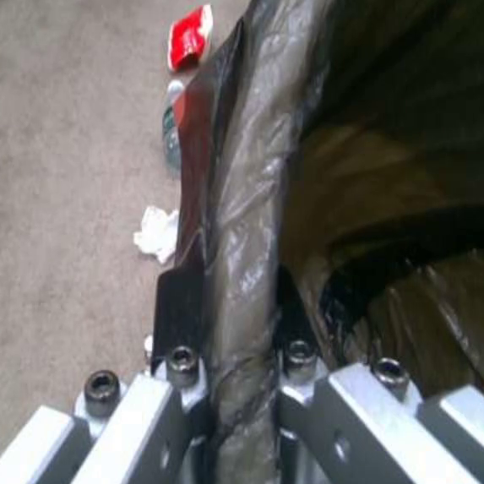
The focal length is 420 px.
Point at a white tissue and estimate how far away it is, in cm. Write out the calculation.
Position in the image: (157, 231)
Opposite edges: (152, 256), (158, 208)
Size in pixels = √((158 − 152)² + (256 − 208)²) = 48 px
Real size ≈ 7.1 cm
Depth = focal length × real size ÷ size in pixels = 420 × 7.1 ÷ 48 = 62.1 cm
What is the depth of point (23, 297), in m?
0.537
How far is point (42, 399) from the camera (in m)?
0.467
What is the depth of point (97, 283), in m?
0.562
